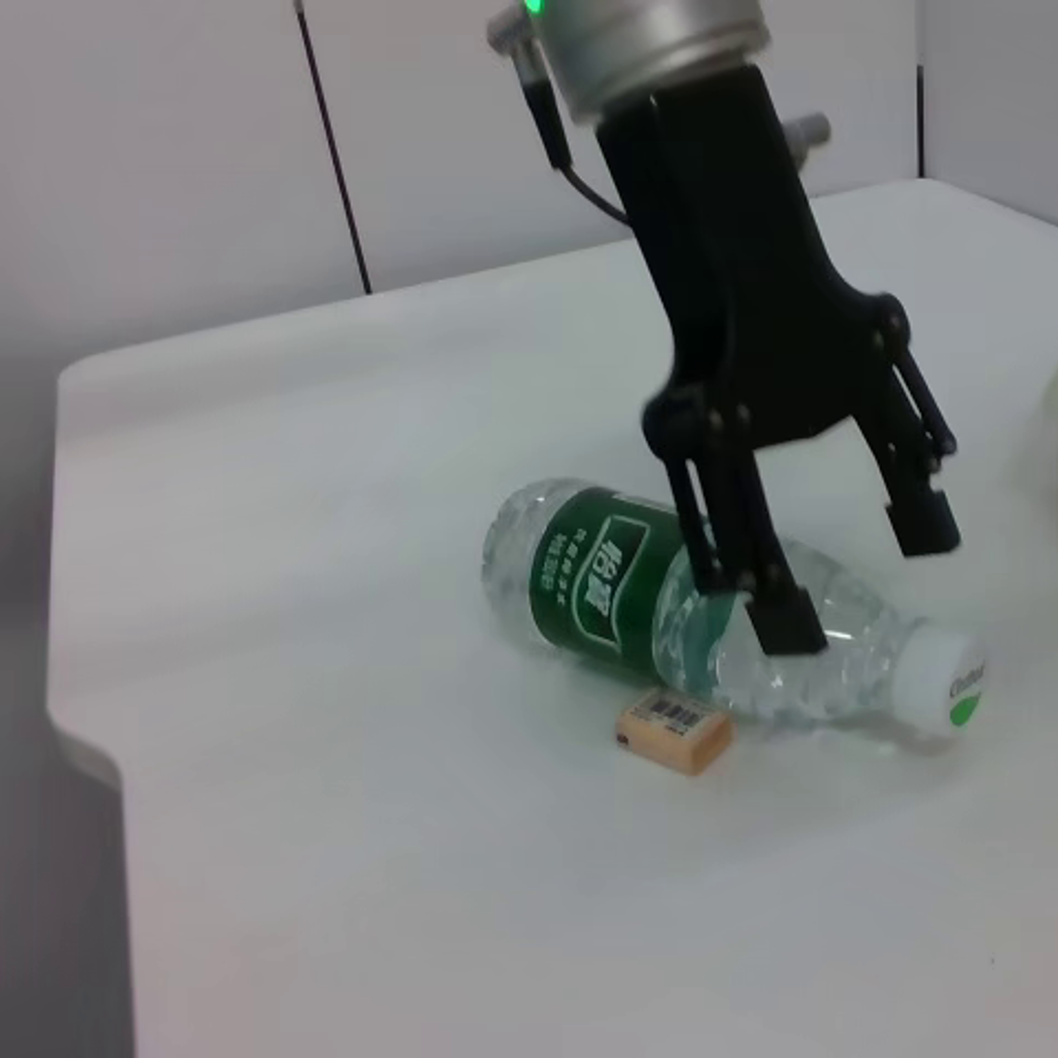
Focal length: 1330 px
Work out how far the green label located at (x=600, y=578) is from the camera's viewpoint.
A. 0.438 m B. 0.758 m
A.
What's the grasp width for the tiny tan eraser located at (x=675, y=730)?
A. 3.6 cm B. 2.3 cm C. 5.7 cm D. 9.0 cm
B.
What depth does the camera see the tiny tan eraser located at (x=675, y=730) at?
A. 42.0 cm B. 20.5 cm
A.
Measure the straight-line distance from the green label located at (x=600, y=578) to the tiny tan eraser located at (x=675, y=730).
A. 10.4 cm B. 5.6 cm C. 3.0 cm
B.
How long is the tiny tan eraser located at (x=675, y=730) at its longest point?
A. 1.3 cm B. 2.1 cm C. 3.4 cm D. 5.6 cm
C.
